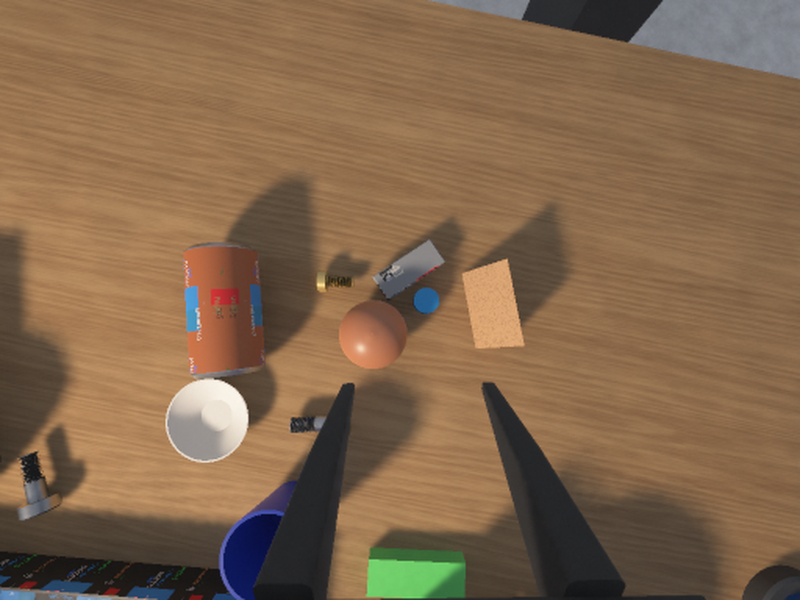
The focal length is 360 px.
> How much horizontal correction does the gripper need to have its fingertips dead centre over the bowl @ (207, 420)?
about 20.5 cm
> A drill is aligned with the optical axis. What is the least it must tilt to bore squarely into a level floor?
about 5°
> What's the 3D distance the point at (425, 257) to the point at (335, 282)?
about 9.8 cm
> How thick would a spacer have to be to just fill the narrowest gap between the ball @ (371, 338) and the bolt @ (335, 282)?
about 2.4 cm
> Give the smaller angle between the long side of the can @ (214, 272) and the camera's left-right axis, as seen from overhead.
about 84°
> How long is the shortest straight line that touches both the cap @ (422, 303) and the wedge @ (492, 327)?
about 3.2 cm
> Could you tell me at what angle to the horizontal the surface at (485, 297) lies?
about 60°
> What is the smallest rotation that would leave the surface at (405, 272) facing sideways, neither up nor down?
about 89°
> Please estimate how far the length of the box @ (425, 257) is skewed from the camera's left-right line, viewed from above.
about 34°
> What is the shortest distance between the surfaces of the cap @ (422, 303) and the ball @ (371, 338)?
about 2.0 cm
